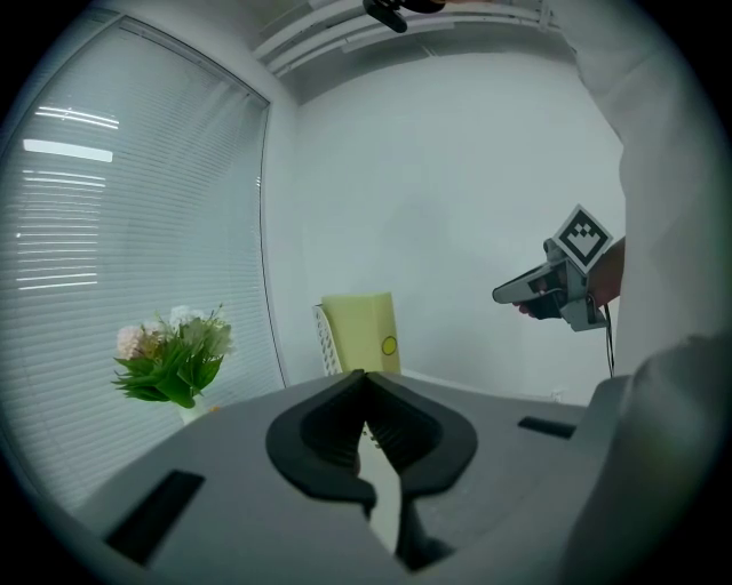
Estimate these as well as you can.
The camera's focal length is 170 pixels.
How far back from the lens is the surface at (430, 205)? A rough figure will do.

30 inches.

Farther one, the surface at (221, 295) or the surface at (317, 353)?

The surface at (317, 353).

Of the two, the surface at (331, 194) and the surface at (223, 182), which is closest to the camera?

The surface at (223, 182).

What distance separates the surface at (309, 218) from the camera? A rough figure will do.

39 inches.

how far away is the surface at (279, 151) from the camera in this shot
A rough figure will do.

33 inches.

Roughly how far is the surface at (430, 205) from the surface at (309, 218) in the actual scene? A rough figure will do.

28 inches.

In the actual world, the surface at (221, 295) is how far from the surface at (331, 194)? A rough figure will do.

31 inches.

